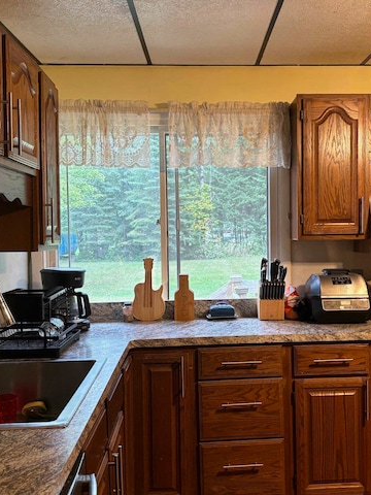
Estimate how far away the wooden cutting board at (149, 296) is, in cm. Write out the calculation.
Opposite edges: (148, 257), (147, 321)
Real span ≈ 37.4 cm
Apparent span = √((148 - 147)² + (321 - 257)²) = 64 px
Focal length ≈ 480 px
Distance = focal length × real span / apparent span = 480 × 37.4 / 64 = 280.5 cm
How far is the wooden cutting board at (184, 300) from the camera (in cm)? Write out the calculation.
Opposite edges: (184, 274), (184, 321)
Real span ≈ 27.6 cm
Apparent span = 321 - 274 = 47 px
Distance = focal length × real span / apparent span = 480 × 27.6 / 47 = 281.9 cm
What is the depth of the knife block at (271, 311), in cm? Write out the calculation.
Opposite edges: (257, 309), (284, 309)
Real span ≈ 15.6 cm
Apparent span = 284 - 257 = 27 px
Distance = focal length × real span / apparent span = 480 × 15.6 / 27 = 277.3 cm
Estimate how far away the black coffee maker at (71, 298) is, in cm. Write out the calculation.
Opposite edges: (80, 268), (80, 330)
Real span ≈ 31.9 cm
Apparent span = 330 - 268 = 62 px
Distance = focal length × real span / apparent span = 480 × 31.9 / 62 = 247.0 cm
